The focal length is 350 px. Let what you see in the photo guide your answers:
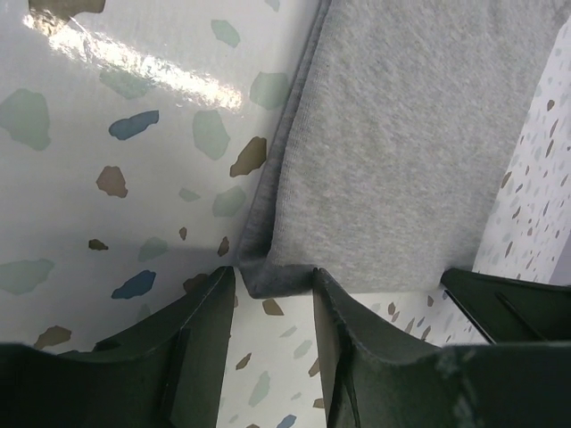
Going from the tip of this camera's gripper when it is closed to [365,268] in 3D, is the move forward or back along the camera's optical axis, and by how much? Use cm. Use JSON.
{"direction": "forward", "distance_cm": 4.3}

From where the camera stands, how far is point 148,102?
0.110 m

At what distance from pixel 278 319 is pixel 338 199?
0.071m

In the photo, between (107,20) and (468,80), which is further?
(468,80)

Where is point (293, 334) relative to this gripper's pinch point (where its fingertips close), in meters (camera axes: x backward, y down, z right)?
(-0.046, 0.042, 0.009)

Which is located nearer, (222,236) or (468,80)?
(222,236)

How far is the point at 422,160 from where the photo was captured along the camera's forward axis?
0.201 m

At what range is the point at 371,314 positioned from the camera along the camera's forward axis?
95mm

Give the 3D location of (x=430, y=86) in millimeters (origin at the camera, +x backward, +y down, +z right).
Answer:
(-184, -69, 74)

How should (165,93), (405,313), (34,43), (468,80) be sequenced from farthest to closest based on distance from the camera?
(405,313) > (468,80) > (165,93) > (34,43)

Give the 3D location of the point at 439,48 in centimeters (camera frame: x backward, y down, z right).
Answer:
(-17.8, -8.7, 7.7)

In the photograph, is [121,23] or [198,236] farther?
[198,236]

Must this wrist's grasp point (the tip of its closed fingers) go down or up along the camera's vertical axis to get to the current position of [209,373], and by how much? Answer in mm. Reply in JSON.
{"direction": "down", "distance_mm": 20}

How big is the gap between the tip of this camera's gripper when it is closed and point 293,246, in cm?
1.5

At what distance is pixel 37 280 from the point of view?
4.17 inches

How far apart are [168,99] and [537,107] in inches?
13.59

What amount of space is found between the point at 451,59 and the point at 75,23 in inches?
6.95

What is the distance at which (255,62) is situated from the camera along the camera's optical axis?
12.9cm

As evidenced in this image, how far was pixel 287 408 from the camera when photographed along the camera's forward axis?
0.214m

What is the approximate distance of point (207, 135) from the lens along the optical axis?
12.6cm

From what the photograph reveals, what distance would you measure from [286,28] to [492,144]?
18.8cm

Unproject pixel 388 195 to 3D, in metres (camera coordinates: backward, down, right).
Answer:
(-0.188, -0.011, 0.053)

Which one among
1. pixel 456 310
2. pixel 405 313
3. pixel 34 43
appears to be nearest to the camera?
pixel 34 43

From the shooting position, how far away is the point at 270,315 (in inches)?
6.99

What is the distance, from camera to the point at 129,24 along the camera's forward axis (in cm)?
10.1

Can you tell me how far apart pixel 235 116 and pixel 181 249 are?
55 millimetres

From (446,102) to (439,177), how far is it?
46mm
